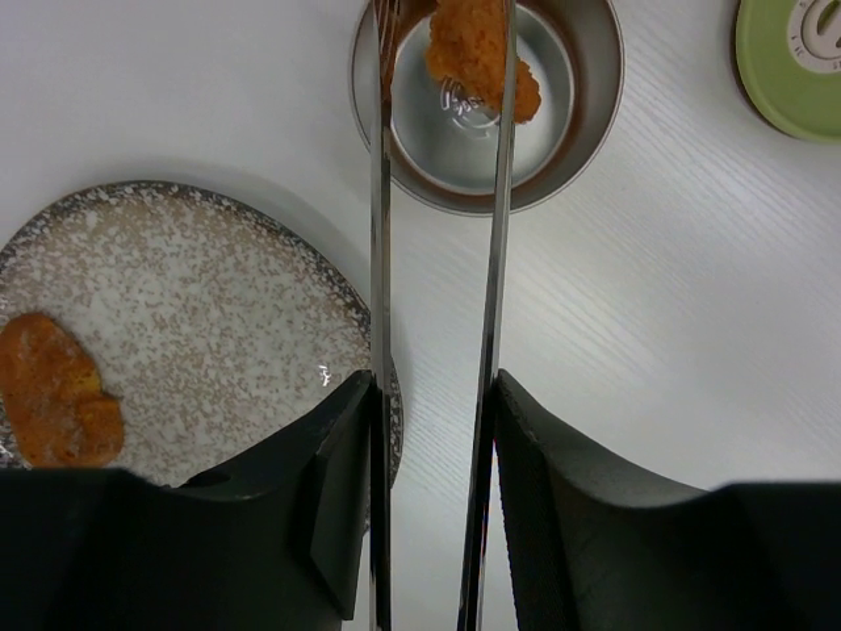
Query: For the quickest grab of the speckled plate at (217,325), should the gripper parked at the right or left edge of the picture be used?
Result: left
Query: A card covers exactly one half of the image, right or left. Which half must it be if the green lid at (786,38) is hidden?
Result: right
